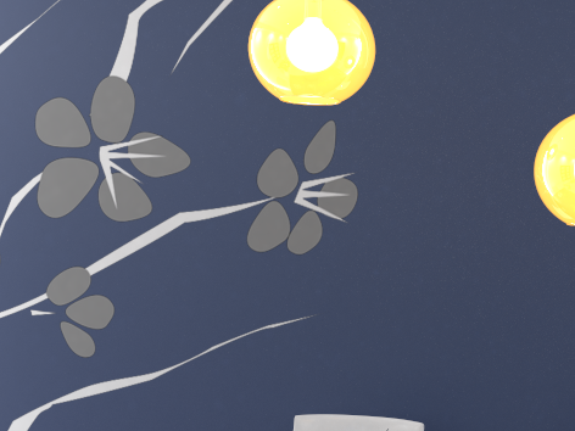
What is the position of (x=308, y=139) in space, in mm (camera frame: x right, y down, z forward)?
(95, -327, 4683)

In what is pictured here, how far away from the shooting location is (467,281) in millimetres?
4425

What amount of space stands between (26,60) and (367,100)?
64.4 inches

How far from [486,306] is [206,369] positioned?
1.27 m

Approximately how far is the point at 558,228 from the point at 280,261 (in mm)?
1199

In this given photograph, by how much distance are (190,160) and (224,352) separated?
86 cm

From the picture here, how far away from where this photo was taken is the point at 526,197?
4.36m

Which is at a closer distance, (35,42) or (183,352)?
(183,352)

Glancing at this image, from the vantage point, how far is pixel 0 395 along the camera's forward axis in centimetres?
510

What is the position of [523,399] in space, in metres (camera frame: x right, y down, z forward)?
(0.96, 0.75, 4.33)

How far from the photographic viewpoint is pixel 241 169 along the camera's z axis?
15.7 ft

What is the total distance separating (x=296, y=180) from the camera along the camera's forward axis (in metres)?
4.69

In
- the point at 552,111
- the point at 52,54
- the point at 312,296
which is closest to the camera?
the point at 552,111

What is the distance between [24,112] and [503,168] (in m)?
2.23

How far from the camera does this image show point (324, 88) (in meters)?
2.97

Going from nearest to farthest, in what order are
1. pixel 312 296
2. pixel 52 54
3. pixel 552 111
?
pixel 552 111
pixel 312 296
pixel 52 54

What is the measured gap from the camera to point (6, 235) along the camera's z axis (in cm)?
513

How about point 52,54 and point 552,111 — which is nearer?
point 552,111

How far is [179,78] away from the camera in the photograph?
4889 mm

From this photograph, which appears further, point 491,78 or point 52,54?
point 52,54

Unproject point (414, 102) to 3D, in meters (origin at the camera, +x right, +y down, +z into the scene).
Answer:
(0.54, -0.47, 4.54)

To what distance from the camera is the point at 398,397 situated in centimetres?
450

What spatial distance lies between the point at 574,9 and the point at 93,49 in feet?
7.07
